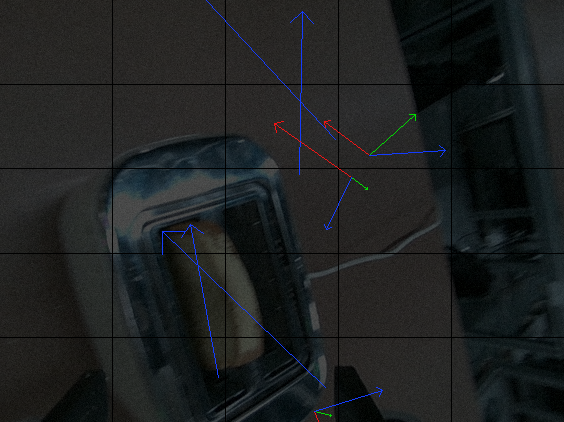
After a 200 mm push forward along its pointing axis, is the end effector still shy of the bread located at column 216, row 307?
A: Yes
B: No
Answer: B
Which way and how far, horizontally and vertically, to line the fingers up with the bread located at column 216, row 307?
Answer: 8 mm to the left, 1 mm up
